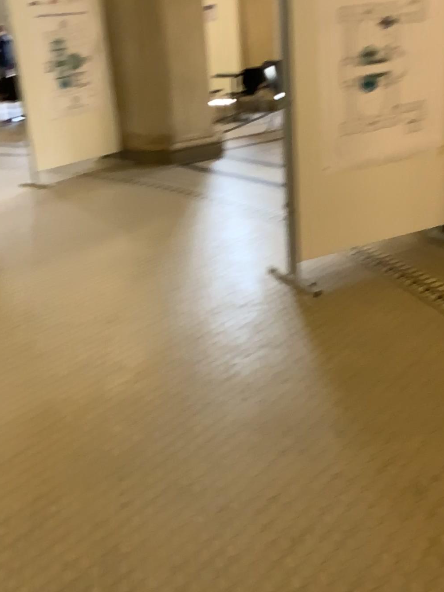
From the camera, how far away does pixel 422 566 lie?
2022 mm

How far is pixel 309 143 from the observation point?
3814 mm

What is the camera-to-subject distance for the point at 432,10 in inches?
157

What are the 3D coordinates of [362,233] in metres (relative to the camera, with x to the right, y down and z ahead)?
(0.85, -0.38, 4.24)

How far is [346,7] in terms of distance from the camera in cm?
371

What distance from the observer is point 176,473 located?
2510 millimetres

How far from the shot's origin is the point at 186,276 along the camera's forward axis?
4355 millimetres

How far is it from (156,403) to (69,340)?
839 mm

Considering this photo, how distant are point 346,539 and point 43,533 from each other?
0.94 m

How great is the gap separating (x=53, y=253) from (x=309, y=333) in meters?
2.17

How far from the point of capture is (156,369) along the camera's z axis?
324cm

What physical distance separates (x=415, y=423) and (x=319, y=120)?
184 cm

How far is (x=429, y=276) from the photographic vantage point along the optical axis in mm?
4081

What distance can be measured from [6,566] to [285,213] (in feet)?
8.22

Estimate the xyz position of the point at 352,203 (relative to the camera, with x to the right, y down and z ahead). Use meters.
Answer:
(0.77, -0.55, 4.13)

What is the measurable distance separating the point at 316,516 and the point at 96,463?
0.83 meters

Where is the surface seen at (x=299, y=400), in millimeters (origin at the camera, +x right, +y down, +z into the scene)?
(318, 425, 2910)

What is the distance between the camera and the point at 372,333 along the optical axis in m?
3.44

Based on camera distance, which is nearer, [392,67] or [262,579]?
[262,579]
